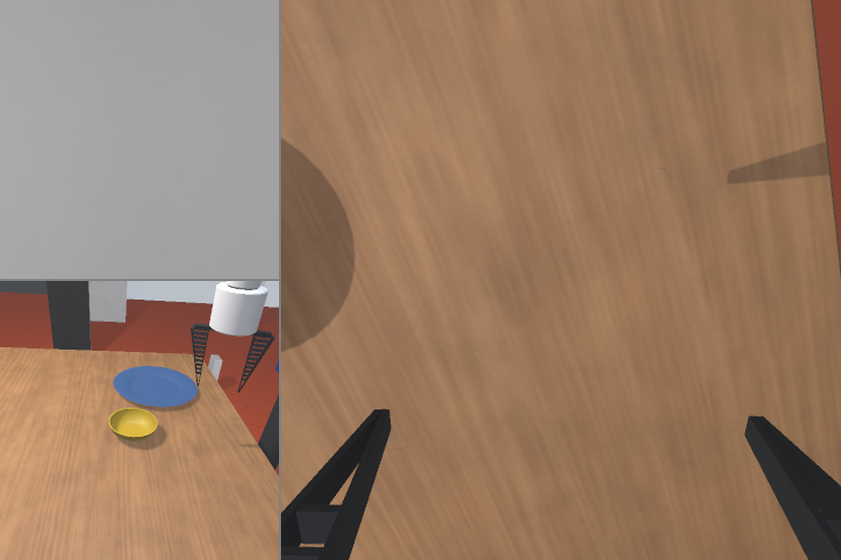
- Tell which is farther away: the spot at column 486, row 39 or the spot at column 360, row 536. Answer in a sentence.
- The more distant is the spot at column 360, row 536.
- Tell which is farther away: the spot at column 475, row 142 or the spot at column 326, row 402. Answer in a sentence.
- The more distant is the spot at column 326, row 402.
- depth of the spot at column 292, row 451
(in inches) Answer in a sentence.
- It's about 10.8 in away.
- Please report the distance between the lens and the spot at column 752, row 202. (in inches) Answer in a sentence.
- It's 9.7 in away.
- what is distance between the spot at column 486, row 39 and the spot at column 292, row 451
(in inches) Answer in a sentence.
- They're about 8.8 in apart.
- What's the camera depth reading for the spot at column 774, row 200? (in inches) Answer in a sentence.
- The spot at column 774, row 200 sits about 9.7 in away.
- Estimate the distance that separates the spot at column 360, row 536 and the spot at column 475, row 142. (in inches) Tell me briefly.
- Just about 9.0 in.
